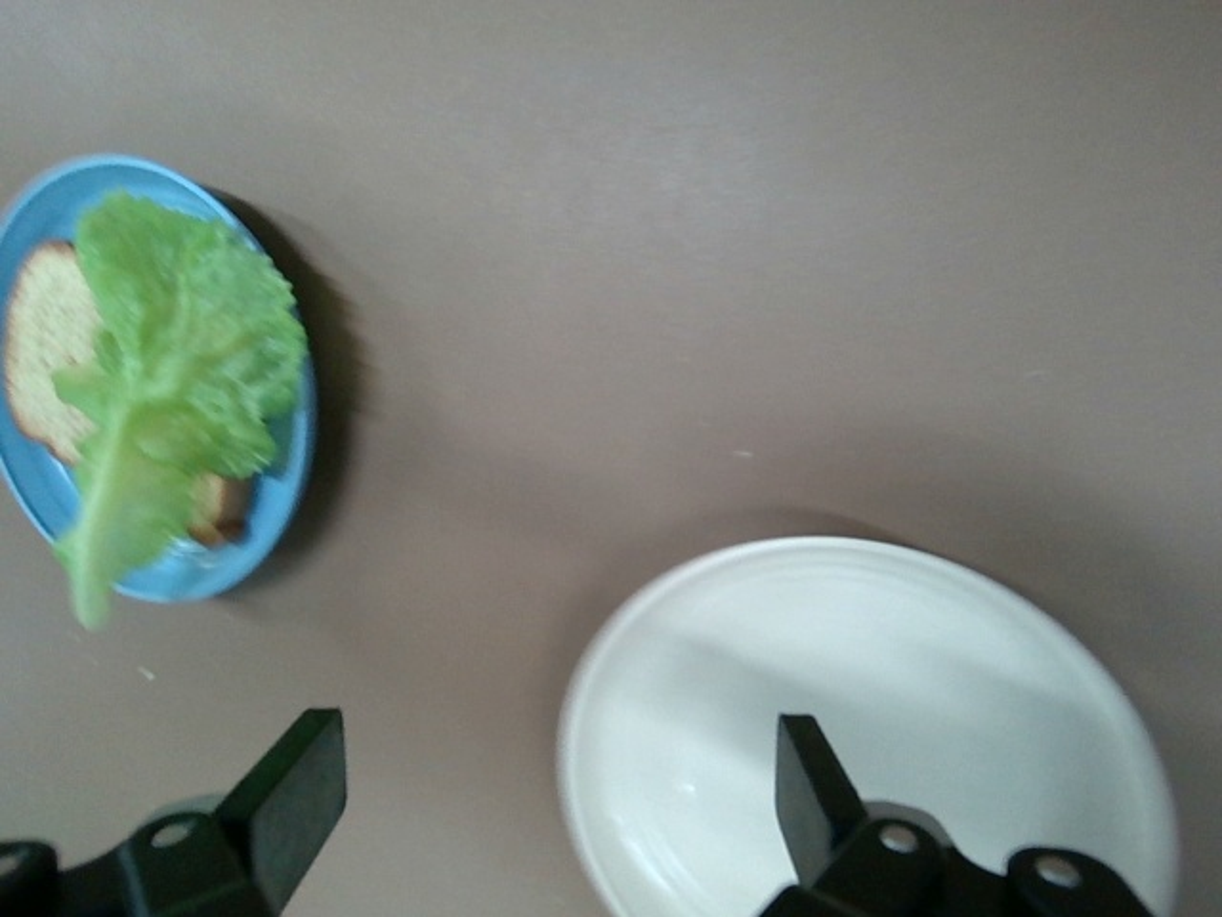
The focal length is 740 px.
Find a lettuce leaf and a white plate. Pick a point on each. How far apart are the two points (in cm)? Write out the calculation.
Lettuce leaf: pixel (188, 377), depth ≈ 29.5 cm
White plate: pixel (965, 711), depth ≈ 25.2 cm
Offset across the image ≈ 31.6 cm
Depth offset = 29.5 - 25.2 = 4.3 cm
Distance = sqrt(offset across the image^2 + depth offset^2) = sqrt(31.6^2 + 4.3^2) = 31.9 cm
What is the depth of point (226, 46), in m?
0.317
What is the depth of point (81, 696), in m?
0.417
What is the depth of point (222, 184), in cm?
32.9
